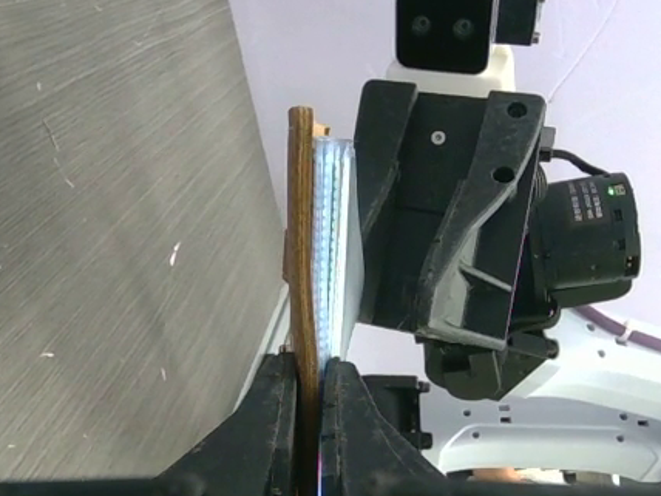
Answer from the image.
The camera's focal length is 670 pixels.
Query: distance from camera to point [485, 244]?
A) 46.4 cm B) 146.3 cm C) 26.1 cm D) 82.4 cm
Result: C
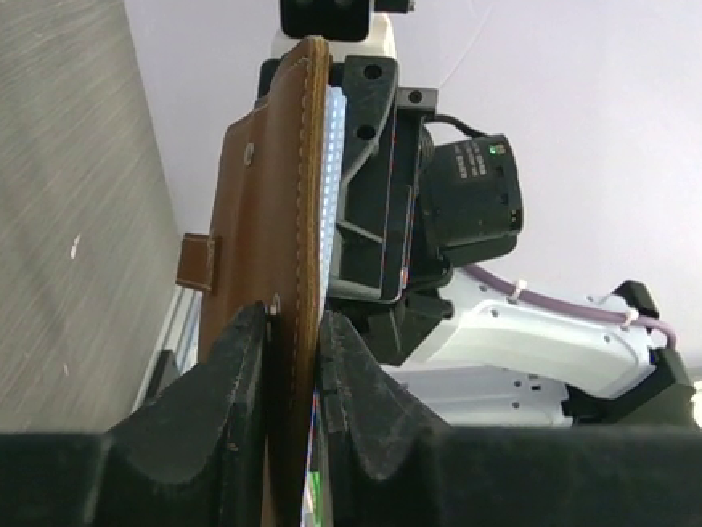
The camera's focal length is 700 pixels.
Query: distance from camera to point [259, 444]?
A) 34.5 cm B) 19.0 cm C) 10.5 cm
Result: C
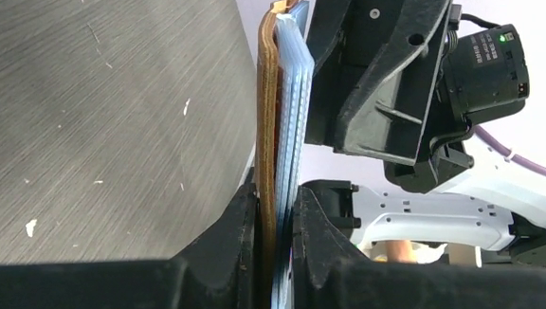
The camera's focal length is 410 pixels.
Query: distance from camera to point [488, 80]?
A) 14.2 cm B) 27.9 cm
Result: B
